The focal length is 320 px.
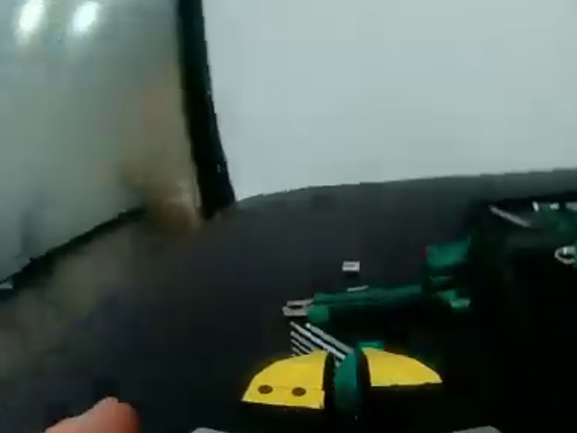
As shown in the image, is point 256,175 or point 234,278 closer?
point 234,278

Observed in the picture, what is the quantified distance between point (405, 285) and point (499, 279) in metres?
0.093

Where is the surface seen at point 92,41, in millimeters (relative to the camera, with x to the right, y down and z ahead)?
(-365, -300, 429)

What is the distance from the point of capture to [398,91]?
542 mm

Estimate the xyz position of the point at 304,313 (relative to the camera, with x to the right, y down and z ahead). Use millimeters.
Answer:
(11, 78, 250)

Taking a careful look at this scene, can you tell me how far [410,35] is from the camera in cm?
49.4

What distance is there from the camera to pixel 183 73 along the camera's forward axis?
656 millimetres

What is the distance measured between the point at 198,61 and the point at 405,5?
46.2 centimetres

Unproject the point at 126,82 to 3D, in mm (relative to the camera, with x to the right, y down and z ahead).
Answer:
(-321, -249, 518)

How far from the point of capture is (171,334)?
0.870ft

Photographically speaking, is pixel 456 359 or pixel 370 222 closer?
pixel 456 359

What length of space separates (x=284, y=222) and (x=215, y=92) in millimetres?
387

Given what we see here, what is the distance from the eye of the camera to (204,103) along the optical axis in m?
0.687

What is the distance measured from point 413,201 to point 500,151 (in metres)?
0.238

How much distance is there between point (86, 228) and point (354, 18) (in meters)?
0.611

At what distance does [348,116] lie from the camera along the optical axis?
59.9 cm

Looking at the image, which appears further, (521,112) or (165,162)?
(165,162)

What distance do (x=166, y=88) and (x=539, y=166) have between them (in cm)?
78.9

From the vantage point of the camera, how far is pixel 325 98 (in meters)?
0.603

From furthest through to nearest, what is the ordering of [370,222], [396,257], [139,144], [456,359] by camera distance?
[139,144], [370,222], [396,257], [456,359]

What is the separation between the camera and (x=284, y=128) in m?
0.658

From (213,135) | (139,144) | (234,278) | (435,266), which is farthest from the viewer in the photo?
(213,135)

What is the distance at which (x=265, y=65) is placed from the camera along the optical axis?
62.4cm
